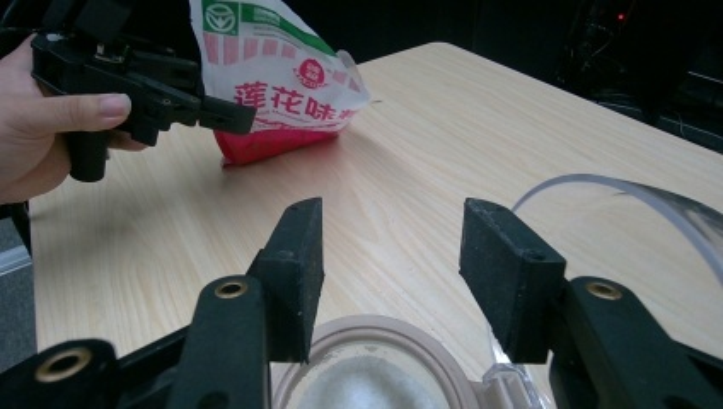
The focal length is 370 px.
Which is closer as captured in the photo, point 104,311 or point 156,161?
point 104,311

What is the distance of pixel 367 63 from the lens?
563mm

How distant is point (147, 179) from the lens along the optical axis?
0.370m

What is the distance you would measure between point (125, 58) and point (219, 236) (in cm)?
14.6

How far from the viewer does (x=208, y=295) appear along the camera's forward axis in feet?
0.215

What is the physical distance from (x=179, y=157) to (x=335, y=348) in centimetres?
32.2

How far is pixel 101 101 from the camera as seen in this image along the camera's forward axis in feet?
0.752

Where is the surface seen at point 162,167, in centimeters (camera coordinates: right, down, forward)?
(-20.6, -3.8, 38.4)

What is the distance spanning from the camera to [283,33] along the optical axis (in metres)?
0.270

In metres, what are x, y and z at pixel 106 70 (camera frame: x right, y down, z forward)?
(-0.161, -0.084, 0.232)

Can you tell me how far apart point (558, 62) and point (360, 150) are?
1428mm

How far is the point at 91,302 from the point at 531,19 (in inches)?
62.88

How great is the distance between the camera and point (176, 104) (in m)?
0.254

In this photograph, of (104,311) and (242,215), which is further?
(242,215)

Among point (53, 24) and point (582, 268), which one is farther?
point (582, 268)

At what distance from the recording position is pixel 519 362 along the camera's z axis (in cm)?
7.7

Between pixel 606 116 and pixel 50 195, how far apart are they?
60.8 centimetres

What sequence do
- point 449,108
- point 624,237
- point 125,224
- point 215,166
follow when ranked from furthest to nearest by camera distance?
point 449,108
point 215,166
point 125,224
point 624,237

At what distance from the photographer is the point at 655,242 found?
0.298 metres

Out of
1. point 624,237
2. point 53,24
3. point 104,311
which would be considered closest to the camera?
point 53,24

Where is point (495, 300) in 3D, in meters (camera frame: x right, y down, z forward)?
(0.030, 0.022, 0.083)

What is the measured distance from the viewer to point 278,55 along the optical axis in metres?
0.280
